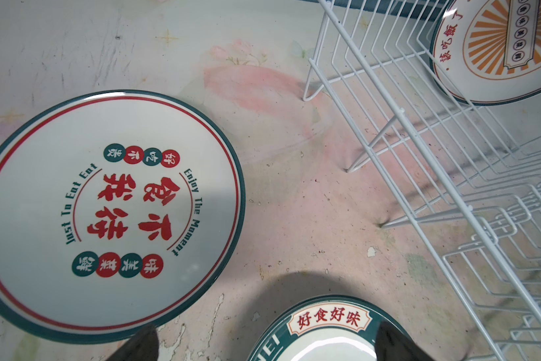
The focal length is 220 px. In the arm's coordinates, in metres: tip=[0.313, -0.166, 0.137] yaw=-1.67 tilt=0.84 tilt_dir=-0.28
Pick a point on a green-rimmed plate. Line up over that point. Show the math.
Green-rimmed plate: at (316, 345)
Where the gripper would land: (236, 311)
Offset right in the picture: about 0.073 m
Offset up in the picture: about -0.028 m
Picture right, in the arm's axes = (cos(yaw), sin(yaw)) = (cos(-1.67), sin(-1.67)) = (-0.099, -0.995)
Picture up, in the arm's axes = (-sin(yaw), cos(yaw)) = (0.995, -0.099)
Move = offset right * picture right + offset up * picture up = 0.073 * (-0.099, -0.995) + (-0.028) * (0.995, -0.099) = (-0.035, -0.070) m
Target = tip + move = (0.313, -0.166) + (-0.035, -0.070) = (0.278, -0.236) m
Length of the move = sqrt((-0.035)^2 + (-0.070)^2) = 0.078 m
Lined up already (within 0.02 m)? 0.078 >= 0.02, so no
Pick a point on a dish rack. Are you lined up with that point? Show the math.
Dish rack: at (481, 170)
Where the gripper would land: (236, 311)
Offset right in the picture: about 0.351 m
Offset up in the picture: about 0.171 m
Picture right, in the arm's axes = (cos(yaw), sin(yaw)) = (cos(-1.67), sin(-1.67)) = (-0.099, -0.995)
Picture up, in the arm's axes = (-sin(yaw), cos(yaw)) = (0.995, -0.099)
Move = offset right * picture right + offset up * picture up = 0.351 * (-0.099, -0.995) + 0.171 * (0.995, -0.099) = (0.135, -0.366) m
Target = tip + move = (0.313, -0.166) + (0.135, -0.366) = (0.448, -0.532) m
Length of the move = sqrt(0.135^2 + (-0.366)^2) = 0.390 m
Lined up (within 0.02 m)? 0.390 >= 0.02, so no
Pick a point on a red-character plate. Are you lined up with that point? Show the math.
Red-character plate: at (79, 212)
Where the gripper would land: (236, 311)
Offset right in the picture: about -0.139 m
Offset up in the picture: about 0.077 m
Picture right, in the arm's axes = (cos(yaw), sin(yaw)) = (cos(-1.67), sin(-1.67)) = (-0.099, -0.995)
Picture up, in the arm's axes = (-sin(yaw), cos(yaw)) = (0.995, -0.099)
Move = offset right * picture right + offset up * picture up = -0.139 * (-0.099, -0.995) + 0.077 * (0.995, -0.099) = (0.090, 0.131) m
Target = tip + move = (0.313, -0.166) + (0.090, 0.131) = (0.403, -0.035) m
Length of the move = sqrt(0.090^2 + 0.131^2) = 0.159 m
Lined up (within 0.02 m)? 0.159 >= 0.02, so no
